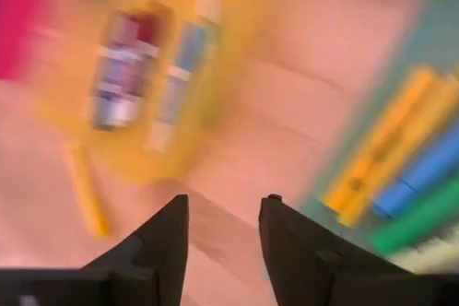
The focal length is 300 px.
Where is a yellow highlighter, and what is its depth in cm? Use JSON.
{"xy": [397, 114], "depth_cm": 21.6}
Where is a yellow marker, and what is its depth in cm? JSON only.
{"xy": [84, 185], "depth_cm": 36.8}
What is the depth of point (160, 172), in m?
0.322
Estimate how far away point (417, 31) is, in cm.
22.4
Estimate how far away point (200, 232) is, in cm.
29.2
